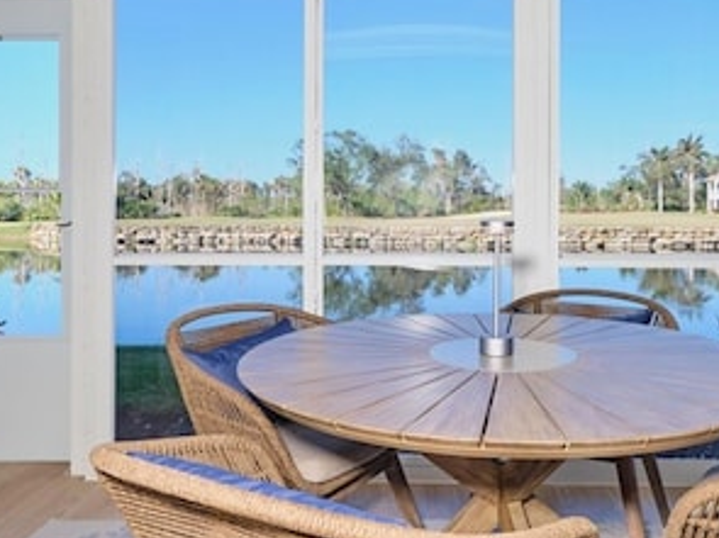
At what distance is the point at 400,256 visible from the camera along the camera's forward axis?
320cm

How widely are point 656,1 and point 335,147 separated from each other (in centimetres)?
160

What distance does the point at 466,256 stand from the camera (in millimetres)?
3176

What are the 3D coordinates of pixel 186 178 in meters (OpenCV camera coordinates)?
(-0.78, -0.43, 3.32)

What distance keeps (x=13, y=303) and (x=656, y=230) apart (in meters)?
3.08

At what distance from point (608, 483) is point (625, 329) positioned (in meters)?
1.20

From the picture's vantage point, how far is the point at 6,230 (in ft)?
11.8

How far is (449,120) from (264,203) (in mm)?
927

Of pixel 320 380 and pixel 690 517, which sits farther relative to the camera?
pixel 320 380

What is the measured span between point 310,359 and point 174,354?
396 mm

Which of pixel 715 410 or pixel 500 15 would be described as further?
pixel 500 15

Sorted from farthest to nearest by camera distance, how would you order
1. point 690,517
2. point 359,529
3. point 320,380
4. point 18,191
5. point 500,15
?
point 18,191 > point 500,15 > point 320,380 > point 690,517 > point 359,529

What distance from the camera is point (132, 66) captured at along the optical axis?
328 centimetres

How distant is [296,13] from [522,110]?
3.63 feet

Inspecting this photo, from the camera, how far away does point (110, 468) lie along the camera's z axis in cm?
104

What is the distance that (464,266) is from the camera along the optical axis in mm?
3191

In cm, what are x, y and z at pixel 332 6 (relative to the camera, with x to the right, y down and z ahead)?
(-11, -119, 311)

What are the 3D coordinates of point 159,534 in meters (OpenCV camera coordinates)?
(-0.29, 0.39, 1.13)

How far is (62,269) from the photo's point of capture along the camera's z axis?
3.59 meters

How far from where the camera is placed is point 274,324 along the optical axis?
255 cm

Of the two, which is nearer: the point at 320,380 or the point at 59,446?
the point at 320,380

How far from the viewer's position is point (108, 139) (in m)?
3.25

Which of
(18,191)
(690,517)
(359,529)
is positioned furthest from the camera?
(18,191)
